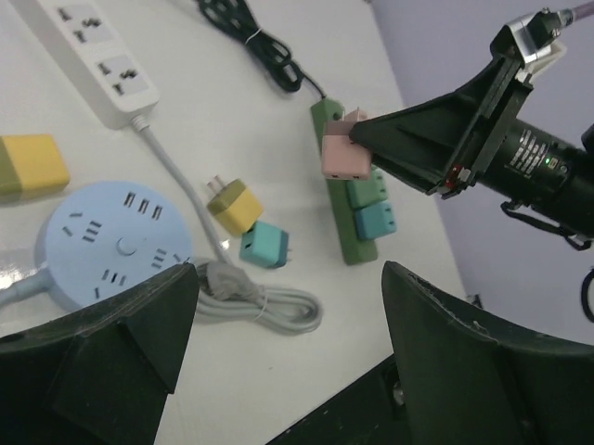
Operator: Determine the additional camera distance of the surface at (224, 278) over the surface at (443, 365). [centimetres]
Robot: about 23.2 cm
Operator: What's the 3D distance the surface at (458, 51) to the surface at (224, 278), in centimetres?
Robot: about 71.4 cm
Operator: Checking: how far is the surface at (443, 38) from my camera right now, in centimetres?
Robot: about 76.4 cm
